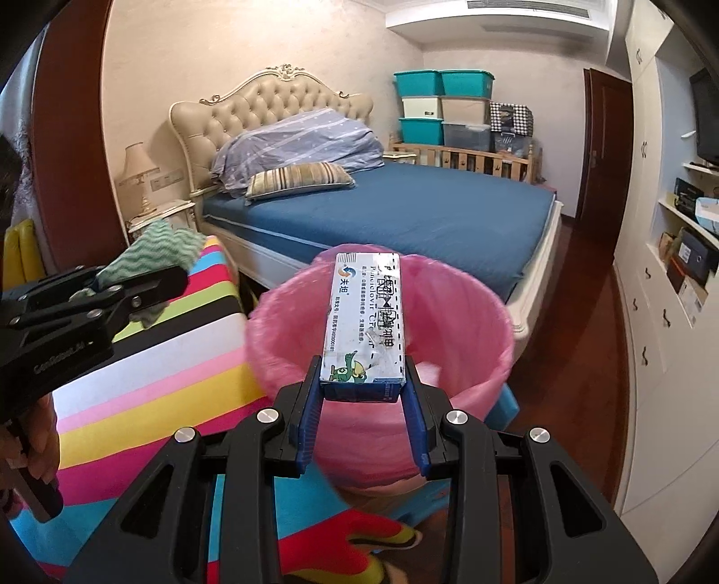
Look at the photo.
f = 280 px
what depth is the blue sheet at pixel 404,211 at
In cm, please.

97.2 cm

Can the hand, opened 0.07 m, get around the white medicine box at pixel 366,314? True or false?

true

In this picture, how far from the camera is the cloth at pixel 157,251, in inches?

4.7 in

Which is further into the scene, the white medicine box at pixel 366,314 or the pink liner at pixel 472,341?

the pink liner

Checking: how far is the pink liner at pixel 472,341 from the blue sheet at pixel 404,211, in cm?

77.6 cm

